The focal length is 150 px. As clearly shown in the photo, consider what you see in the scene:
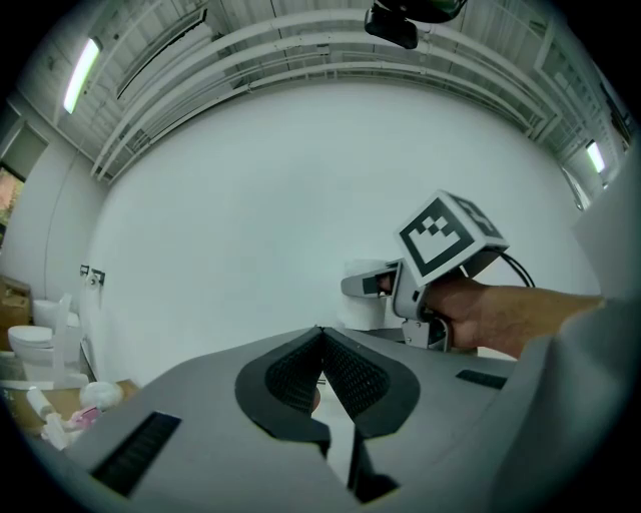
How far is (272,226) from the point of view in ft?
1.279

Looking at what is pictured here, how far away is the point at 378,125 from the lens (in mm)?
501

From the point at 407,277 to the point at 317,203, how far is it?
1.042ft

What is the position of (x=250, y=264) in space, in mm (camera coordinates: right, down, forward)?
(-177, 23, 366)

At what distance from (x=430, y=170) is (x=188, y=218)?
2.868 feet

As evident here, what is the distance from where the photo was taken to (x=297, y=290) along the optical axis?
0.333m

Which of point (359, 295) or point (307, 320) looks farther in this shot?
point (307, 320)

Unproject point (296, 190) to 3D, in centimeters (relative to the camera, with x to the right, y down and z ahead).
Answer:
(-6.7, -18.7, 41.7)

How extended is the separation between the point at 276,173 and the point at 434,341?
54.9 centimetres

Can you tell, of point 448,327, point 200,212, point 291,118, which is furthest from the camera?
point 291,118

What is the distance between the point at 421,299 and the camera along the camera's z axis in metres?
0.114

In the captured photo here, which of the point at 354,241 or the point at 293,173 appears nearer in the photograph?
the point at 354,241

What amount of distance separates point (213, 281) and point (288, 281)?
0.224m

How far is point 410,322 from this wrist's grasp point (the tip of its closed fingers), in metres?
0.097

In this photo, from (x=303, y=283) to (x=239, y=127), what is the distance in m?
0.923

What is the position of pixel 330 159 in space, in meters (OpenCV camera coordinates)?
(0.032, -0.311, 0.445)

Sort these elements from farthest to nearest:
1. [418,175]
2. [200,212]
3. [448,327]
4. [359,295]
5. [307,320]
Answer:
[200,212] → [418,175] → [307,320] → [359,295] → [448,327]

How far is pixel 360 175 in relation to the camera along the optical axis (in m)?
0.410

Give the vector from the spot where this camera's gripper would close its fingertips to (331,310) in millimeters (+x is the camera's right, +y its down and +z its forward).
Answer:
(15, 65, 201)

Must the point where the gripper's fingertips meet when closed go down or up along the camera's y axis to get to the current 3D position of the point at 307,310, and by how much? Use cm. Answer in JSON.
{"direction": "down", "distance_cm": 6.7}

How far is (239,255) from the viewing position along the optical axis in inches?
14.86

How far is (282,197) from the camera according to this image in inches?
16.37

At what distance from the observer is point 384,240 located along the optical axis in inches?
13.40

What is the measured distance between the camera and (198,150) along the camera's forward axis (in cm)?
63.3

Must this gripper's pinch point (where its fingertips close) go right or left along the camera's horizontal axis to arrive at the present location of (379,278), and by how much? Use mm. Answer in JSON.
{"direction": "right", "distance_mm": 63}

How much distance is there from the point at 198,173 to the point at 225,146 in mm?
189

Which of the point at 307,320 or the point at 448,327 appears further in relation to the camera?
the point at 307,320
